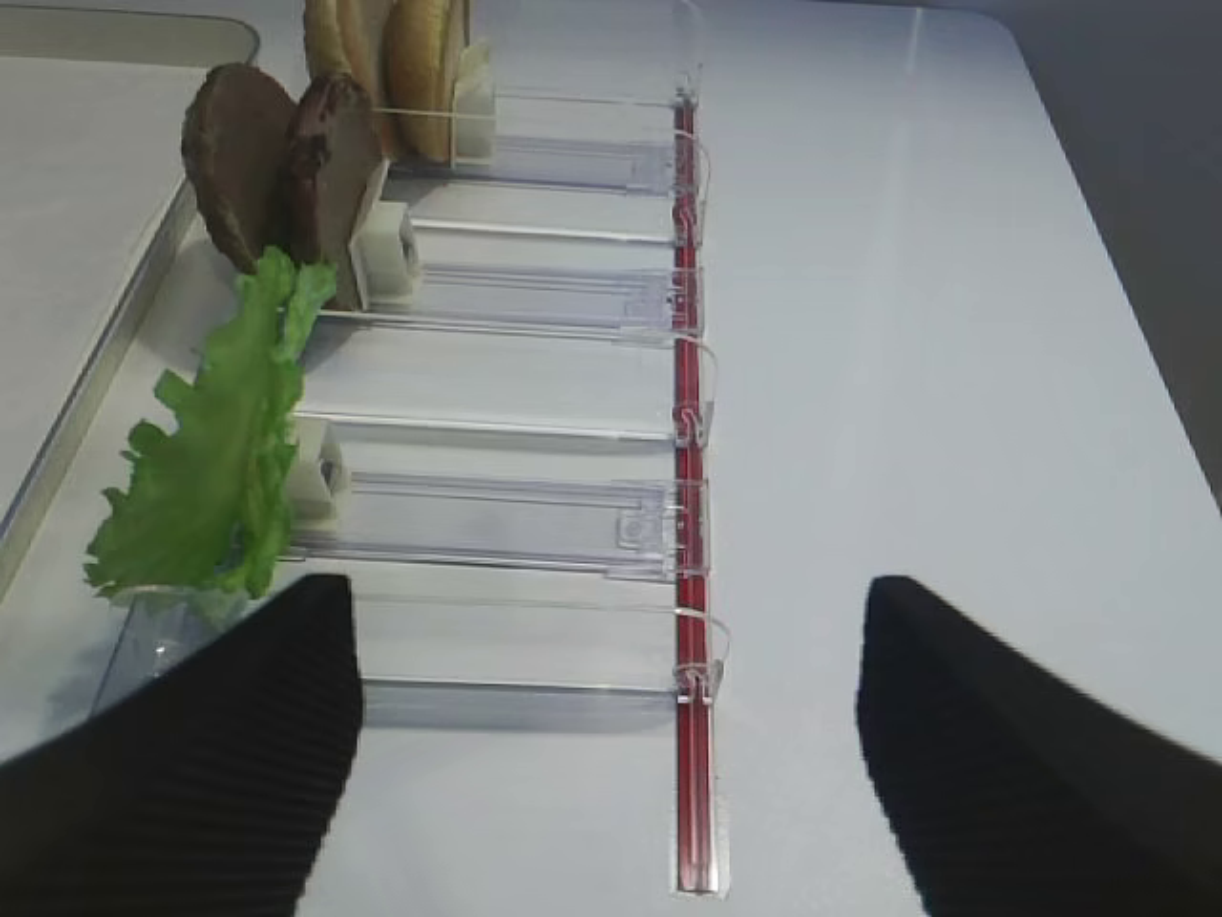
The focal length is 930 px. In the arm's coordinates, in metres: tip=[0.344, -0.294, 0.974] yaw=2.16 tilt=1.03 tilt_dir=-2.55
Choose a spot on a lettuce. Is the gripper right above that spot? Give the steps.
Lettuce: at (220, 449)
Spot straight below the gripper: (608, 899)
Error right in the picture ~ -0.107 m
Error up in the picture ~ 0.098 m
Picture right, in the arm's axes = (cos(yaw), sin(yaw)) = (cos(2.16), sin(2.16)) = (-0.556, 0.831)
Picture up, in the arm's axes = (-sin(yaw), cos(yaw)) = (-0.831, -0.556)
Move = error right * picture right + error up * picture up = -0.107 * (-0.556, 0.831) + 0.098 * (-0.831, -0.556) = (-0.022, -0.143) m
Target = tip + move = (0.344, -0.294) + (-0.022, -0.143) = (0.322, -0.437) m
Length of the move = sqrt((-0.022)**2 + (-0.143)**2) = 0.145 m
Lined up (within 0.02 m)? 0.145 >= 0.02, so no
